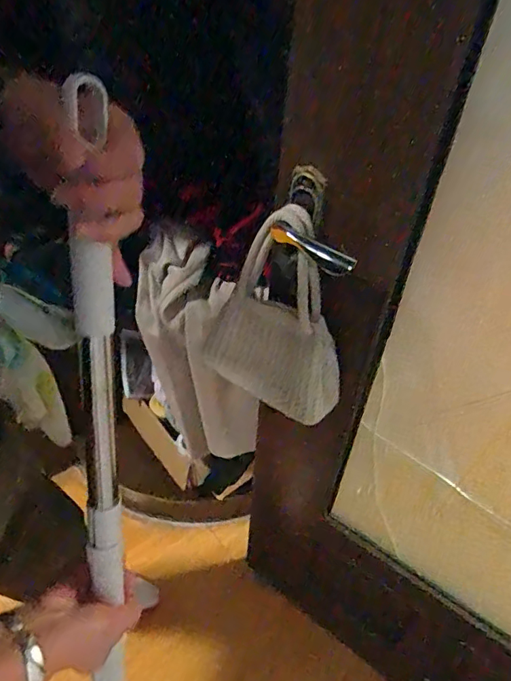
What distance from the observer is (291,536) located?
111.5 centimetres

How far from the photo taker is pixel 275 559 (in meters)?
1.123

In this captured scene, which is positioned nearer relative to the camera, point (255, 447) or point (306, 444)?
point (306, 444)

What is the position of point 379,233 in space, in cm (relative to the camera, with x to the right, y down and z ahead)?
(11.9, -10.2, 47.7)

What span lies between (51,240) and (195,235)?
44.1cm

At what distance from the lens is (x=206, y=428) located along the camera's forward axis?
2.990 feet

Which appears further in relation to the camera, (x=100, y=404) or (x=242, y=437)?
(x=242, y=437)

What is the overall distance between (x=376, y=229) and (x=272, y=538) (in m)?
0.867

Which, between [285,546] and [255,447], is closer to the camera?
[255,447]

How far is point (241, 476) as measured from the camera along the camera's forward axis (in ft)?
3.458

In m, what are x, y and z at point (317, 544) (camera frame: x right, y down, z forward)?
(0.141, 0.458, 1.097)

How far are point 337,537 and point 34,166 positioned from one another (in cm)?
99.0

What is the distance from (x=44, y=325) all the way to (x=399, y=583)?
38.05 inches

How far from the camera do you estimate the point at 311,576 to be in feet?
3.599

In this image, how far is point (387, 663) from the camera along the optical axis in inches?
39.83

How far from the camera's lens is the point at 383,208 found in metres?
0.447

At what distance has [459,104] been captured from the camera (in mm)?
260

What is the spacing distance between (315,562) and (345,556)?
7.1 cm

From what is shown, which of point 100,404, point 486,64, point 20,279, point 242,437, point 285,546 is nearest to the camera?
point 486,64

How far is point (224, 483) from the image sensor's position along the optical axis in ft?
3.542

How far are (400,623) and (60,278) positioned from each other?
102.0cm

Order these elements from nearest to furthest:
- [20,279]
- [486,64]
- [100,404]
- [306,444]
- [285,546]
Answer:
[486,64] → [20,279] → [100,404] → [306,444] → [285,546]

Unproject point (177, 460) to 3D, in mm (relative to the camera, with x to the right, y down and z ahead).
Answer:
(-180, 277, 1130)
